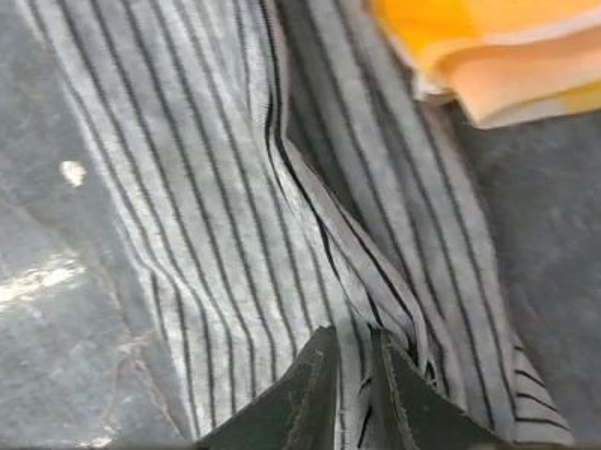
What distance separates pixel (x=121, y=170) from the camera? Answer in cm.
16.0 centimeters

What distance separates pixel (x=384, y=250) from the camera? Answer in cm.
14.5 centimeters

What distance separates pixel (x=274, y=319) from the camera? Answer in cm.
16.4 centimeters

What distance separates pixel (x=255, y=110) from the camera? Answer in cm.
14.0 centimeters

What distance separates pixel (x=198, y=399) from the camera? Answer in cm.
18.3 centimeters

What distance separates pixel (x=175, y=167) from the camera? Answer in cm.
15.6 centimeters

